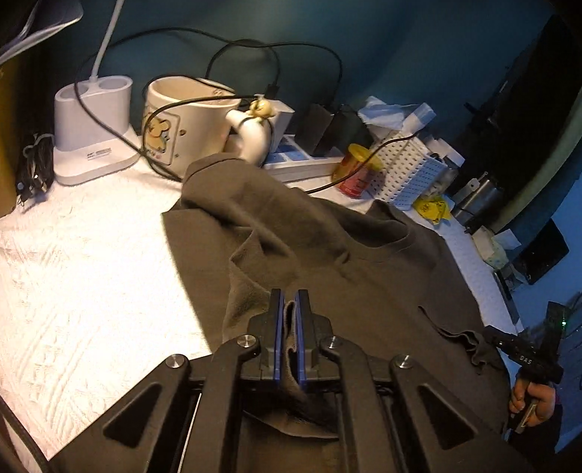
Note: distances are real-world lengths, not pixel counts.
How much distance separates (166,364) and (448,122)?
49.9 cm

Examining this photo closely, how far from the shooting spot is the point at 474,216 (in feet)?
1.590

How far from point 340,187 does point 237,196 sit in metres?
0.203

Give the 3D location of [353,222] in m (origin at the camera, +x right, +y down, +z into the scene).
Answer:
(0.065, -0.014, 0.234)

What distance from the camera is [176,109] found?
0.499ft

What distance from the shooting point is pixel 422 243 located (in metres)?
0.270

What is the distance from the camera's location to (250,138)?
0.187 meters

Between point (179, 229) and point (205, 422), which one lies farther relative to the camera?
point (179, 229)

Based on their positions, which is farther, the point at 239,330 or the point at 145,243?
the point at 145,243

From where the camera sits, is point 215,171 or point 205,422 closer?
point 205,422

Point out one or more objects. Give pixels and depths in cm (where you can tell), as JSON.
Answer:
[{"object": "mug", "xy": [183, 129], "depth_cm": 16.7}, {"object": "shirt", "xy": [367, 275], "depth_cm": 22.0}, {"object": "white cloth", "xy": [78, 275]}]

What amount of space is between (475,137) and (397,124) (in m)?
0.448

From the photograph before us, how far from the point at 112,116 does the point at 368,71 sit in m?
0.307

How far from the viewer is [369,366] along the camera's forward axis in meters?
0.068

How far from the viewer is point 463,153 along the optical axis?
519 millimetres

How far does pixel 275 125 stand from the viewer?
0.721ft

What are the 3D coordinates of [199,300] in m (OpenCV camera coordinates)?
(-0.055, 0.038, 0.127)

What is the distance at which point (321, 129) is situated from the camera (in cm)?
26.5
